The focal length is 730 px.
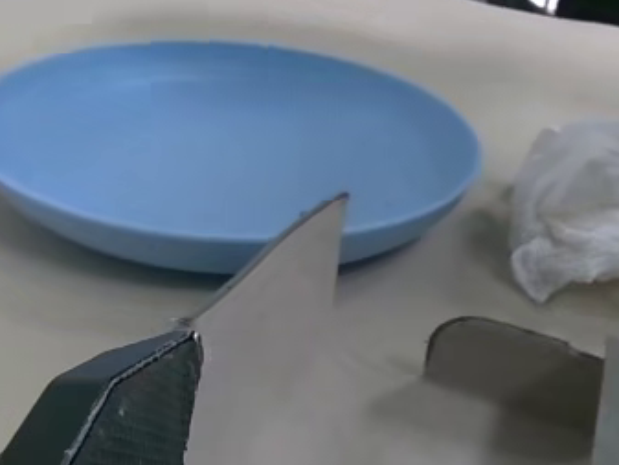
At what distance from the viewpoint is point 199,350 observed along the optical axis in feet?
0.345

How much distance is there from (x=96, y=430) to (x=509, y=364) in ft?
0.446

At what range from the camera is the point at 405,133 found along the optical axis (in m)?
0.324

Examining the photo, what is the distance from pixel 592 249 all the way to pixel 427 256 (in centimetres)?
5.9

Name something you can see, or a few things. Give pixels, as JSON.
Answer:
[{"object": "light blue plate", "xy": [212, 142]}]

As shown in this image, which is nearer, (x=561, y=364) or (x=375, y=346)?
(x=561, y=364)

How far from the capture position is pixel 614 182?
230mm

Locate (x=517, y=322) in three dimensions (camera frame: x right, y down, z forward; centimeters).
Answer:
(6.8, 3.0, 23.2)

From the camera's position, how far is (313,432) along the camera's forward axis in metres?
0.182

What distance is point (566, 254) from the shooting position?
23.7 centimetres

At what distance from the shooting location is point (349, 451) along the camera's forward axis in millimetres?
176

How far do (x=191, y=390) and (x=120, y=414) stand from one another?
2.5cm

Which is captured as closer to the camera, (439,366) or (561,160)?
(439,366)

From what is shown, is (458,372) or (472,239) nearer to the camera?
(458,372)

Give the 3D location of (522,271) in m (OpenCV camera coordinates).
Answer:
(0.074, 0.013, 0.246)

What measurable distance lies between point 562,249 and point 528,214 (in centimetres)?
1.9

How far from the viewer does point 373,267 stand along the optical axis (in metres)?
0.252

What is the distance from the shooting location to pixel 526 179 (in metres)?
0.260
